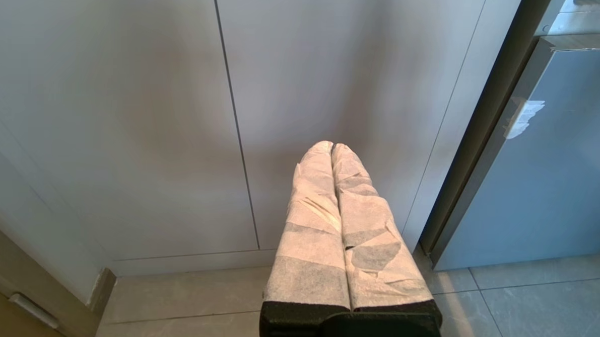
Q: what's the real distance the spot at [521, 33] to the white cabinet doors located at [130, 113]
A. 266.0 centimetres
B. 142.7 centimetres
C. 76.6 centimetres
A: C.
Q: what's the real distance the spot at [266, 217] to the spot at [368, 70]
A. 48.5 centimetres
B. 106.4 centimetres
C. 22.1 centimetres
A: A.
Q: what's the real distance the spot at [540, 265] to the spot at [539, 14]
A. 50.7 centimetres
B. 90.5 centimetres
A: B.
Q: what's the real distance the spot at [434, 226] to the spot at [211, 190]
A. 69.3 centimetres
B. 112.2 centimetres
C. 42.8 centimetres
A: A.
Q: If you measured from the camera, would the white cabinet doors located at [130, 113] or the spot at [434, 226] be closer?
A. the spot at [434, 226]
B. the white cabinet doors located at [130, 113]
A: B.
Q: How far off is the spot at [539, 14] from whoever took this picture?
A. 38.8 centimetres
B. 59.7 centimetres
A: B.
